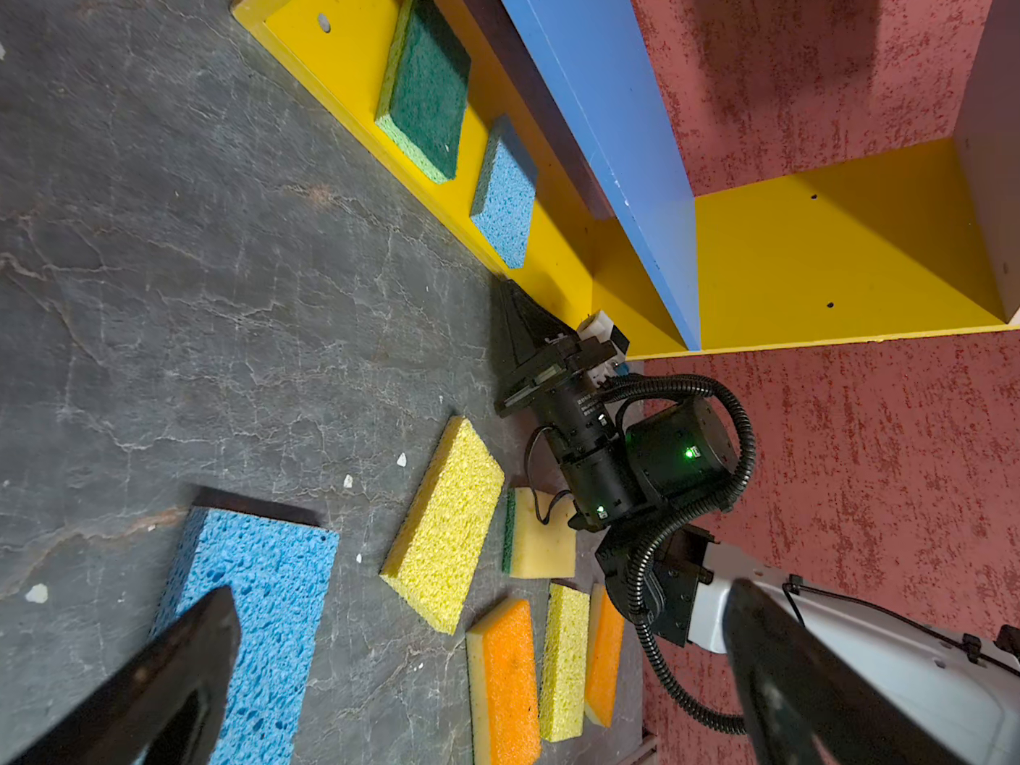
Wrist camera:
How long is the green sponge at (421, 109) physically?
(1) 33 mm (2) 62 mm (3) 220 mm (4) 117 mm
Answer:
4
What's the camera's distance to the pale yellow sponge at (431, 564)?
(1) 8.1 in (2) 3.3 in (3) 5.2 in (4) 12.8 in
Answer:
4
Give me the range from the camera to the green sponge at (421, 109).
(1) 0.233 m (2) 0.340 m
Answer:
2
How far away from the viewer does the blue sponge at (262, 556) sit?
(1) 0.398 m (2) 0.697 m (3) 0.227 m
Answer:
3
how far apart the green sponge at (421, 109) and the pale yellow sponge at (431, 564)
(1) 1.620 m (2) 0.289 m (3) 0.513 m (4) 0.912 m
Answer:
2
